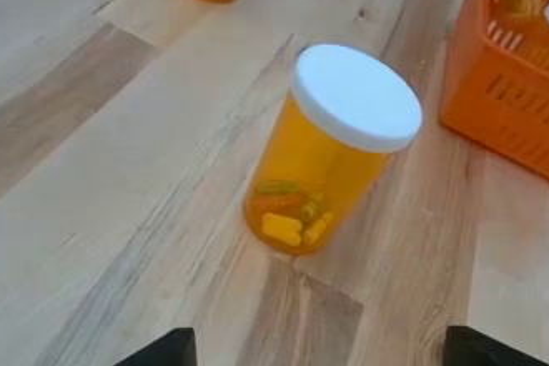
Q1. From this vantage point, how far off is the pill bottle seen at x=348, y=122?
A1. 16.0 cm

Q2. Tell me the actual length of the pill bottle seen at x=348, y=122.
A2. 7.6 cm

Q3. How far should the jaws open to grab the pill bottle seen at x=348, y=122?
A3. 3.9 cm

